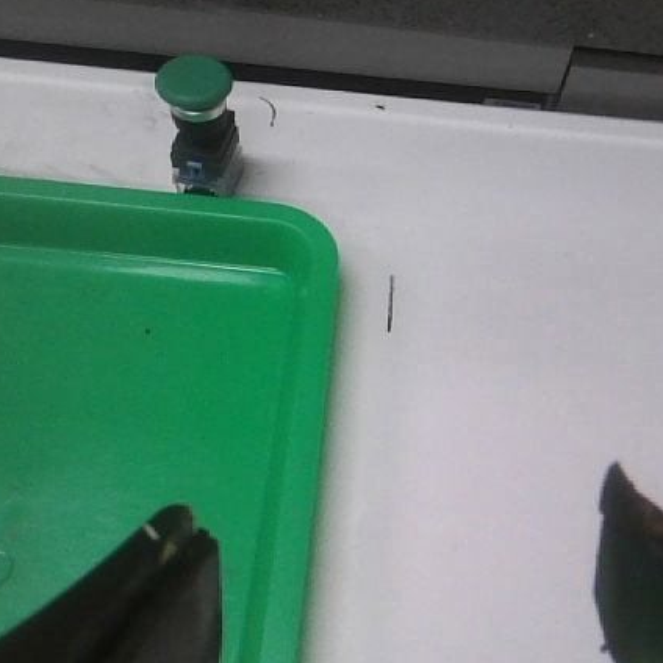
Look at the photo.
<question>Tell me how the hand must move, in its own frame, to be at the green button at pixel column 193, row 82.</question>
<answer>left by 10.2 cm / up by 5.9 cm / forward by 30.7 cm</answer>
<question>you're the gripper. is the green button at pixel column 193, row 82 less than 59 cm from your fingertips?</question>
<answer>yes</answer>
